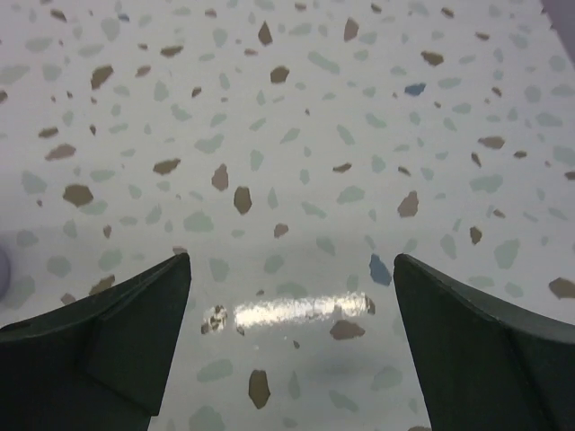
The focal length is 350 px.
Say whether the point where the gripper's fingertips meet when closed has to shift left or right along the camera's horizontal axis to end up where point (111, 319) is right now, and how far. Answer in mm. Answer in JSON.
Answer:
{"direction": "left", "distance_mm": 43}

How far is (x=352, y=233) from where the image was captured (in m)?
0.238

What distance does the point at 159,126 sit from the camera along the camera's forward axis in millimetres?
261

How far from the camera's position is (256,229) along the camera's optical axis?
237mm

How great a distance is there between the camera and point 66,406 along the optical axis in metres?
0.070

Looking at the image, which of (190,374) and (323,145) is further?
(323,145)

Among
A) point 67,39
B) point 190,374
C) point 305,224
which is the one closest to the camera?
point 190,374

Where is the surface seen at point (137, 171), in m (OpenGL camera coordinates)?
(-0.111, 0.035, -0.248)

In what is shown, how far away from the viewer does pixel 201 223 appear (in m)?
0.236

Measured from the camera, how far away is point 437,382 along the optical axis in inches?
4.11

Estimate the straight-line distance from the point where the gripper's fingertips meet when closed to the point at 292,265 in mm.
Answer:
80

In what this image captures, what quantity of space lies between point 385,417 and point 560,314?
0.132m

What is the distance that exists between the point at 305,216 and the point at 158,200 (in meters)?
0.101

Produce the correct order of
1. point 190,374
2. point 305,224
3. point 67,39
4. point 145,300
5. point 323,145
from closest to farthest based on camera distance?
point 145,300, point 190,374, point 305,224, point 323,145, point 67,39

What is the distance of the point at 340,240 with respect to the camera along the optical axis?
236 mm

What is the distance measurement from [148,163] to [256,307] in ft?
0.418

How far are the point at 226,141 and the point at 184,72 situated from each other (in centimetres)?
7.4

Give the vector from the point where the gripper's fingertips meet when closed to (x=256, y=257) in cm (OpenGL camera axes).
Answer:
(-2.3, -0.6, -8.0)

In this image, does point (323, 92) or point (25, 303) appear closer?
point (25, 303)

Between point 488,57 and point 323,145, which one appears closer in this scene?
point 323,145

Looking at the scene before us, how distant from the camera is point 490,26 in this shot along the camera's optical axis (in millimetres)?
313

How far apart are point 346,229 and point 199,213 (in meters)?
0.100

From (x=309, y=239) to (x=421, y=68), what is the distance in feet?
0.585

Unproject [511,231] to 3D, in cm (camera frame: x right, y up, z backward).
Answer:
(15.1, -0.7, -24.4)

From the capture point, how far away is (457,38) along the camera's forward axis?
12.05 inches

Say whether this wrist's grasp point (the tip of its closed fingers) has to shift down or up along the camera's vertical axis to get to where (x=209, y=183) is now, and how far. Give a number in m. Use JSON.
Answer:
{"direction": "up", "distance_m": 0.044}

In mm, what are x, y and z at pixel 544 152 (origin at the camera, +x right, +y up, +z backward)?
(192, 53, -269)
